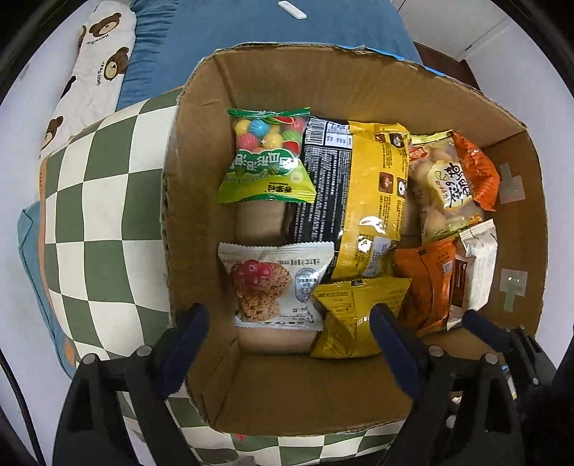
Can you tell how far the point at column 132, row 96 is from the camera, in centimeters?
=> 46.5 centimeters
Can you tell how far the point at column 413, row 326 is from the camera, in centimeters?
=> 17.2 centimeters
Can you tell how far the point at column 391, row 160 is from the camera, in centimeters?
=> 16.1 centimeters
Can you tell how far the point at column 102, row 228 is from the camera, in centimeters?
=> 17.6 centimeters
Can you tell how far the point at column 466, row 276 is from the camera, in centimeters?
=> 16.5 centimeters
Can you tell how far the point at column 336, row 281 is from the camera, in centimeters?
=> 17.5 centimeters
